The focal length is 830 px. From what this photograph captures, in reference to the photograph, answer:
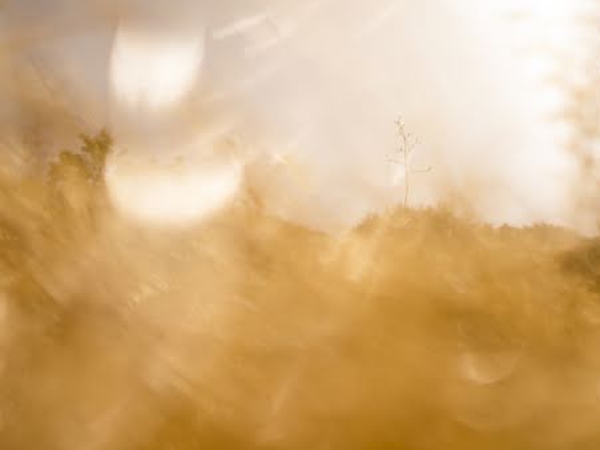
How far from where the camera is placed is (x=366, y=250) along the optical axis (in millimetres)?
869

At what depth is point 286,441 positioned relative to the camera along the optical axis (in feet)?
1.67

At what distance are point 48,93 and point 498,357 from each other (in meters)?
0.45

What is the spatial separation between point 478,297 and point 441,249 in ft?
0.28

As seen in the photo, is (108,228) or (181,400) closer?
(181,400)

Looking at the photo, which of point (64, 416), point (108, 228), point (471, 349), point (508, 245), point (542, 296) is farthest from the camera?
point (508, 245)

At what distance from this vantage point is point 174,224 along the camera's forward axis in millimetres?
723

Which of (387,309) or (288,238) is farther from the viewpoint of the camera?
(288,238)

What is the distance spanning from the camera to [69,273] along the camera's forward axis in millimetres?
567

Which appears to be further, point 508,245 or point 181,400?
point 508,245

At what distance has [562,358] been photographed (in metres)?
0.77

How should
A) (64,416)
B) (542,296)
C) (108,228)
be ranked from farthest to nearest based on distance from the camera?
(542,296)
(108,228)
(64,416)

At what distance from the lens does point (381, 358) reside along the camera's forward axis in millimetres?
590

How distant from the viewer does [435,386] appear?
55cm

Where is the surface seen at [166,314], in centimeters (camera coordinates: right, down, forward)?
(-9, 6, 58)

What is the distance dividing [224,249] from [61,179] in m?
0.16

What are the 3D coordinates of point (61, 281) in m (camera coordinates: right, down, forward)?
(-0.16, 0.04, 0.56)

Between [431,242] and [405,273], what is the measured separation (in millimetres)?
227

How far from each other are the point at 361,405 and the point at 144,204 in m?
0.30

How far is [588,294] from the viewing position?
3.92 ft

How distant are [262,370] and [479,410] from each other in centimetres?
15

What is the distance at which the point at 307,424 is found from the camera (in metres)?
0.52

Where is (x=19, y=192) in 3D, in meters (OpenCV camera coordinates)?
(-0.20, -0.02, 0.60)
